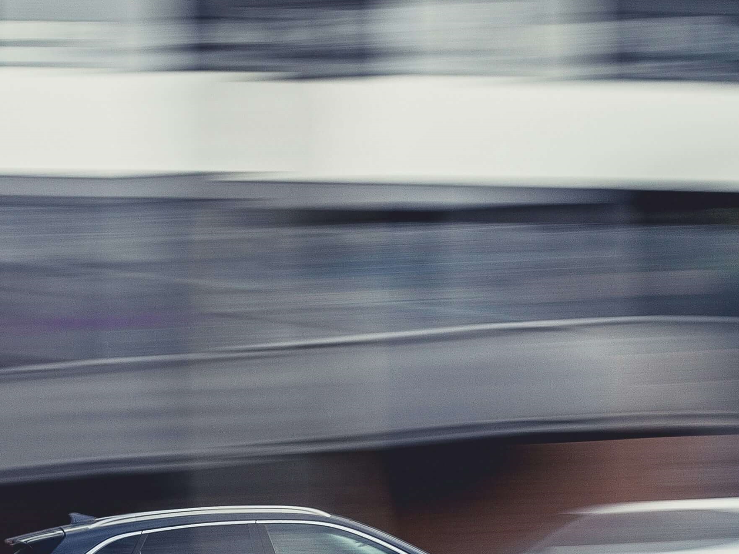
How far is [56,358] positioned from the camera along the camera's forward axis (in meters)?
27.1

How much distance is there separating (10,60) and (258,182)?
2279 centimetres

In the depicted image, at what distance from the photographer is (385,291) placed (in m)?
29.3

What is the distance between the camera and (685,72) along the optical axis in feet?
103

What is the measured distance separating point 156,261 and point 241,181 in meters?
21.8

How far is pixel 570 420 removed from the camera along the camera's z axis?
27594 mm

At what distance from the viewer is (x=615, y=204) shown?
3080 cm

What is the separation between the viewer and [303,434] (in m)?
22.6

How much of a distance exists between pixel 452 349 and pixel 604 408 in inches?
84.6

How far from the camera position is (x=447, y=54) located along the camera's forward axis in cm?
3033

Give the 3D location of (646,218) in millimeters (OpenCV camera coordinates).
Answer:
(4021, -844, 30990)

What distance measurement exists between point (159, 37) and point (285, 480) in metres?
21.1

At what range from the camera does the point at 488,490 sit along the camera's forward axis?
2864 centimetres

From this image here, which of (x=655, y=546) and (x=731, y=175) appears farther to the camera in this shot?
(x=731, y=175)

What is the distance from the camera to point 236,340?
87.6 feet

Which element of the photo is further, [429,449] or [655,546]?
[429,449]

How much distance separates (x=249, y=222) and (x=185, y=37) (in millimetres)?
20500

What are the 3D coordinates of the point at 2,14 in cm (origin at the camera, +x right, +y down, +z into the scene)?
(-502, -358, 2901)

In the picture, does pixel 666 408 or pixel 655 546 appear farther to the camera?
pixel 666 408

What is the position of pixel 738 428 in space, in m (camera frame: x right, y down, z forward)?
(5.06, 2.08, 29.12)

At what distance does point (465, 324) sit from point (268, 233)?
2181cm
